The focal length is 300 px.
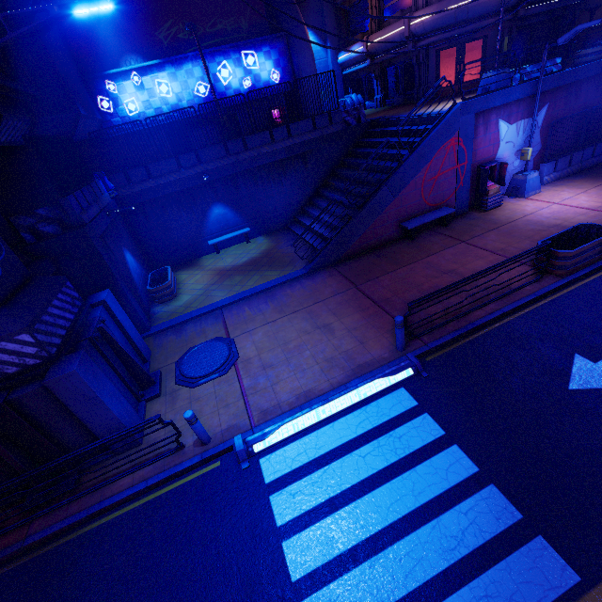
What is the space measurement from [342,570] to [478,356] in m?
5.57

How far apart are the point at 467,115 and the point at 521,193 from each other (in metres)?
4.94

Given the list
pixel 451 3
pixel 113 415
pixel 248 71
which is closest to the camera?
pixel 113 415

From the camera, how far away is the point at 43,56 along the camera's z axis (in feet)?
40.3

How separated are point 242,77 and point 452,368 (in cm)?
2163

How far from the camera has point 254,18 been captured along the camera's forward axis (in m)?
19.1

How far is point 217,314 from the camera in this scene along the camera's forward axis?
11883 mm

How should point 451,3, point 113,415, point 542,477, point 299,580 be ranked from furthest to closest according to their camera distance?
point 451,3 > point 113,415 > point 542,477 > point 299,580

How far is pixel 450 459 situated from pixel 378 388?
2082mm

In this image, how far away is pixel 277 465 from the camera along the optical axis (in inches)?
256

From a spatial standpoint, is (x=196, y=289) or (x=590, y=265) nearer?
(x=590, y=265)

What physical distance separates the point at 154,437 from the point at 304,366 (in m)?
4.21

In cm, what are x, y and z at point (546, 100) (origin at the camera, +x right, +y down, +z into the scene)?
(1117, -912, 1367)

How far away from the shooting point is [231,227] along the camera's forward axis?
17297 millimetres

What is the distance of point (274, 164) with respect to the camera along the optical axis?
16.6m

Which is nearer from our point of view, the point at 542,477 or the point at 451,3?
the point at 542,477

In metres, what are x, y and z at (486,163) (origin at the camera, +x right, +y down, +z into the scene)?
(8.40, -6.23, 13.62)

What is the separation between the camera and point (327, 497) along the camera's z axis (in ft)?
18.9

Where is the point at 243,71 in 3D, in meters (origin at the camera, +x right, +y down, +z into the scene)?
(-3.75, -14.84, 19.50)

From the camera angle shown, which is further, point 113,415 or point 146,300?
point 146,300

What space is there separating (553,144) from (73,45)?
2579cm

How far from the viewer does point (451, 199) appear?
13969 mm

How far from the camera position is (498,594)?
13.9 feet
